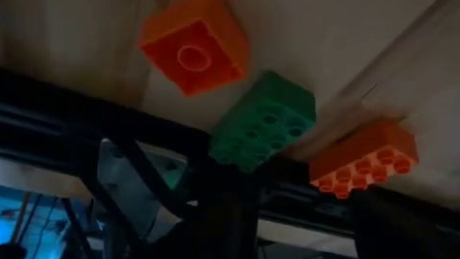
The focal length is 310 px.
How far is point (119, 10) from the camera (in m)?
0.132
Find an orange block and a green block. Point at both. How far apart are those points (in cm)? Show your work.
Orange block: pixel (195, 45), depth ≈ 11.9 cm
Green block: pixel (270, 118), depth ≈ 15.6 cm
Difference across the image ≈ 3.8 cm
Depth difference = 15.6 - 11.9 = 3.7 cm
Total distance = √(difference across the image² + depth difference²) = √(3.8² + 3.7²) = 5.3 cm
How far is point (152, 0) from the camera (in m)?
0.128
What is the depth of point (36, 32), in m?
0.144
